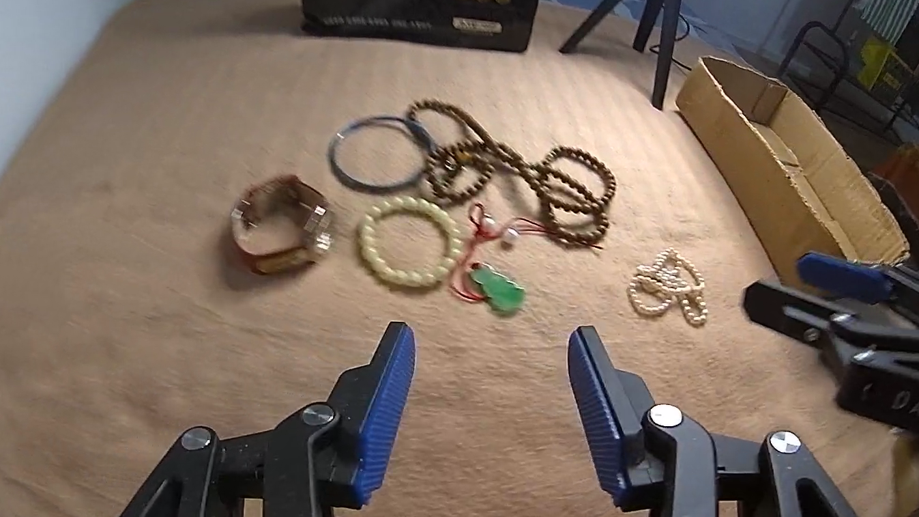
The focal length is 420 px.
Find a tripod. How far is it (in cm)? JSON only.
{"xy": [665, 5], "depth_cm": 35.8}
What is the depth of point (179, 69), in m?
0.296
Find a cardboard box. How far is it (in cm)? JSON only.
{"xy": [817, 193], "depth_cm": 36.5}
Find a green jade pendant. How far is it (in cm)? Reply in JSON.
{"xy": [503, 291], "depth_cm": 22.2}
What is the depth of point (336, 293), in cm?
20.4
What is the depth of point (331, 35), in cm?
36.6
